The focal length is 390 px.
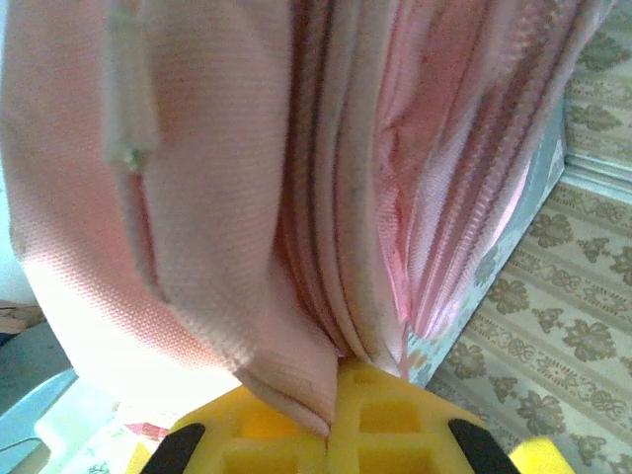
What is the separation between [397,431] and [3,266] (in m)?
0.182

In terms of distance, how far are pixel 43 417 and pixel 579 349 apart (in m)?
0.707

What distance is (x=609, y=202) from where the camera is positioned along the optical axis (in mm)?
653

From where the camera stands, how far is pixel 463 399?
2.234 ft

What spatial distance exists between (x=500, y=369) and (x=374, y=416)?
0.695 metres

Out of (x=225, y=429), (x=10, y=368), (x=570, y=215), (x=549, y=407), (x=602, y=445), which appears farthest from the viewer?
(x=570, y=215)

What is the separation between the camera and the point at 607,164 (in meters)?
0.639

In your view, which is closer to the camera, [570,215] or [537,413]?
[537,413]

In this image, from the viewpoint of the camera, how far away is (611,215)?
2.119ft

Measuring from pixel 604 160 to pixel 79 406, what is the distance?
30.59 inches

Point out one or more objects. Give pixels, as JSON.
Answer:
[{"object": "pink fabric", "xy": [296, 296]}]

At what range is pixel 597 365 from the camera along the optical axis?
1.943ft

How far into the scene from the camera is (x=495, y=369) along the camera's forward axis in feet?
2.196

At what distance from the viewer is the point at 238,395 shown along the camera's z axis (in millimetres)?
73

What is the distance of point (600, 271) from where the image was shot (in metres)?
0.629

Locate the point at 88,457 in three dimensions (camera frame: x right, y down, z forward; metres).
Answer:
(-0.148, 0.141, 0.244)

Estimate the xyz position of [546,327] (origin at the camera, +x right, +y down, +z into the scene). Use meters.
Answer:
(0.386, 0.152, 0.647)

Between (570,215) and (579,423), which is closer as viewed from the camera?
(579,423)
